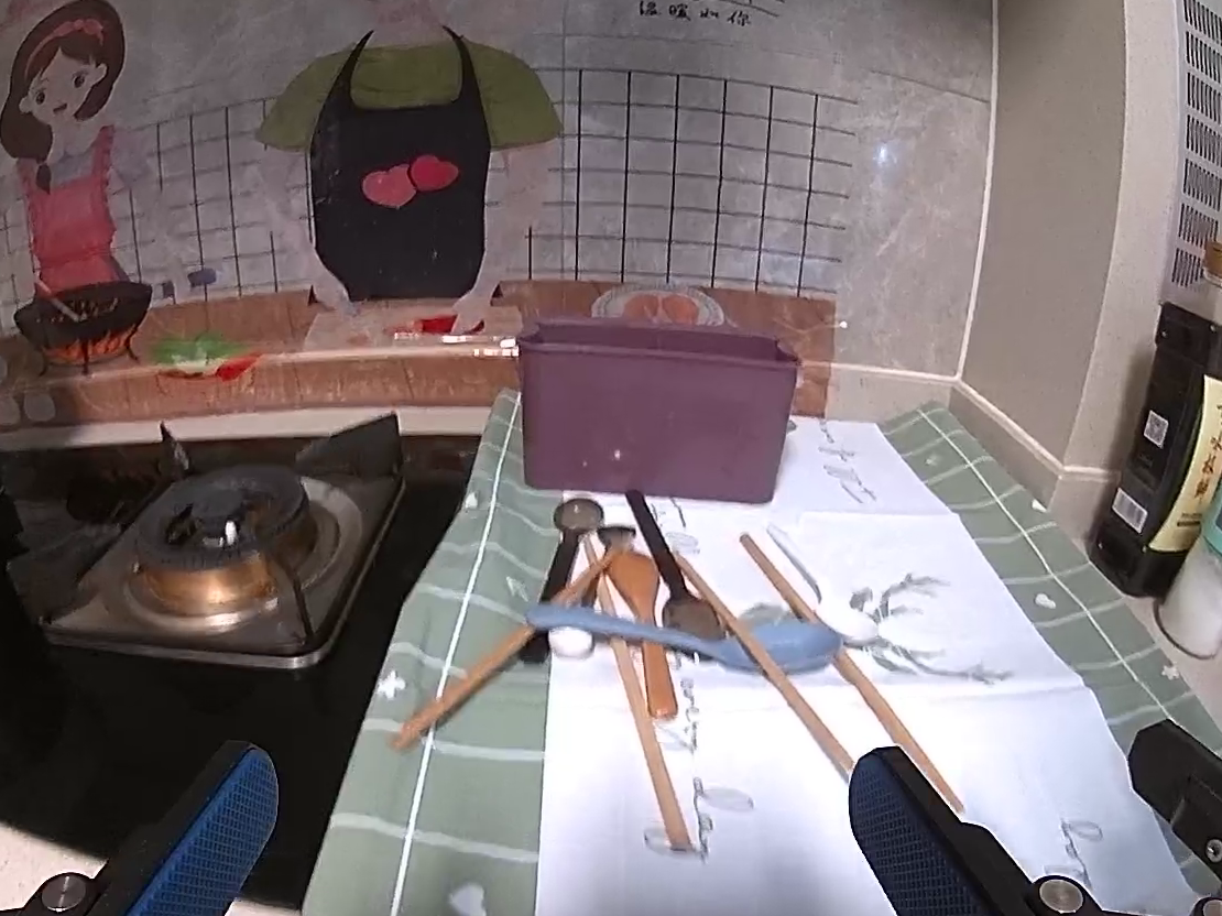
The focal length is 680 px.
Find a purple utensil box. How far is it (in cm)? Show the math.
Position in the image: (653, 409)
Edge pixels: (524, 400), (787, 419)
Size in the image = √((787 - 524)² + (419 - 400)²) = 264 px
Real size ≈ 18.0 cm
Distance = focal length · real size / size in the image = 680 · 18.0 / 264 = 46.4 cm
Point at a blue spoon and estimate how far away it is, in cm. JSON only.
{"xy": [799, 647], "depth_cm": 32.1}
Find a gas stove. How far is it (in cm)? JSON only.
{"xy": [47, 638], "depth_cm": 31.9}
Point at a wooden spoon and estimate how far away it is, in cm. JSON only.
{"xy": [634, 578], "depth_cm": 38.5}
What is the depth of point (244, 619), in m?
0.340
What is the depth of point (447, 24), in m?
0.442
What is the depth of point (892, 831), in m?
0.088
